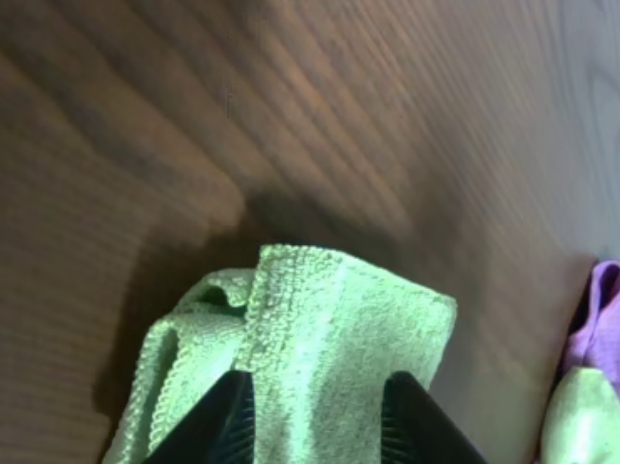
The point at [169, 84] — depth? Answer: 16.0 centimetres
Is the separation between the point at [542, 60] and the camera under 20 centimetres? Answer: no
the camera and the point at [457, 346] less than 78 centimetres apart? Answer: yes
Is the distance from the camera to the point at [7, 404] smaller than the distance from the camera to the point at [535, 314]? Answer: yes
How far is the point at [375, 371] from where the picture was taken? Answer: 21.0 centimetres
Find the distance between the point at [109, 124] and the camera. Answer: 15.0 centimetres
